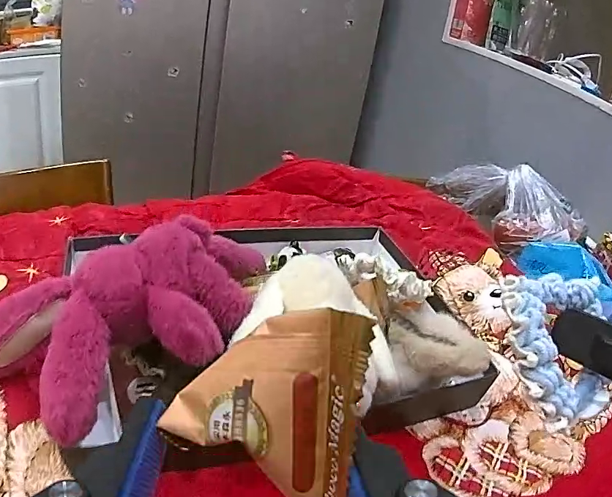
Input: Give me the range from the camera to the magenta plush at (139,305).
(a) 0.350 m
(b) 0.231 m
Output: b
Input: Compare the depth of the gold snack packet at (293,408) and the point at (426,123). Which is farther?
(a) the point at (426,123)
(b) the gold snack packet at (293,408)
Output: a
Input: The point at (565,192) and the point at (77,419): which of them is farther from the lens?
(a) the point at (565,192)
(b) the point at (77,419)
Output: a
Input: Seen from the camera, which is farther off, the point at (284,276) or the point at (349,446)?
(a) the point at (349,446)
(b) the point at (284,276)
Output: b
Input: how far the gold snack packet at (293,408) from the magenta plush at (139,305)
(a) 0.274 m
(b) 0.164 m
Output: b
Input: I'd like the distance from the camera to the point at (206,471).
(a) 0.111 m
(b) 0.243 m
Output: b
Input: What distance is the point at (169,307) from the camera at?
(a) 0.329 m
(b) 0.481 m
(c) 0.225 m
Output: c
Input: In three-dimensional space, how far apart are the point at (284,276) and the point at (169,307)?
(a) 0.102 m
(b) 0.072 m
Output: b
